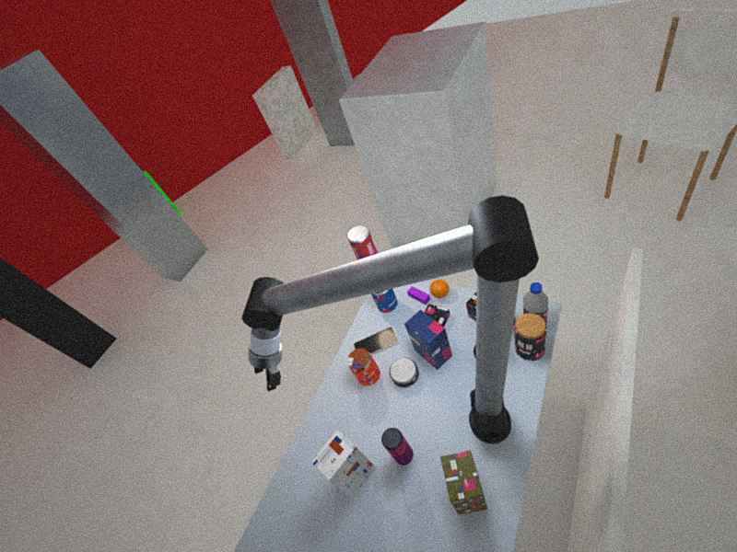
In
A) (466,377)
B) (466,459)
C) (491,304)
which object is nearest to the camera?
(491,304)

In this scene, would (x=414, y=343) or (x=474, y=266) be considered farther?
(x=414, y=343)

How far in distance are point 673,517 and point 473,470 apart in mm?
1062

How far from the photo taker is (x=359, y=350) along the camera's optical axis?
3.797 ft

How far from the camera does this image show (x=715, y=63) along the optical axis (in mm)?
1880

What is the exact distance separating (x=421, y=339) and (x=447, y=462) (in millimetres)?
323

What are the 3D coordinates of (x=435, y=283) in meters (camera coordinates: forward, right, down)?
(1.304, 0.222, 0.026)

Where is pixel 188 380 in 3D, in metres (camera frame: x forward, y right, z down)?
(2.383, -1.092, 0.634)

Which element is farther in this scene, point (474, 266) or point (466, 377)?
point (466, 377)

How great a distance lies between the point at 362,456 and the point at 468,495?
0.264 m

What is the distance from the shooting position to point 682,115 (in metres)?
1.952

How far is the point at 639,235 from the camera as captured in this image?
2.121m

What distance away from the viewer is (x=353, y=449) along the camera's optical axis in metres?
0.912

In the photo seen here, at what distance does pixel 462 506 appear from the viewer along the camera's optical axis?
2.826 feet

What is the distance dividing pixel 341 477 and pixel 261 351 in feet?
1.177

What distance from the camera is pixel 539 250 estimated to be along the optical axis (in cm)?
224.7

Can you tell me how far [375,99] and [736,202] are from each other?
1.978 m

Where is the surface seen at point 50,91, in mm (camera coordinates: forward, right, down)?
(2164, -1752, -1017)

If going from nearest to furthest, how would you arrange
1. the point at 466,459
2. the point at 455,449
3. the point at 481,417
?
the point at 466,459, the point at 481,417, the point at 455,449

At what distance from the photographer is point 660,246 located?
80.42 inches

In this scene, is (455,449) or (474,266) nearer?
(474,266)

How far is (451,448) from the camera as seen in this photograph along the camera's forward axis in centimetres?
101.7

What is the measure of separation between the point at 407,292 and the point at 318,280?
0.702m
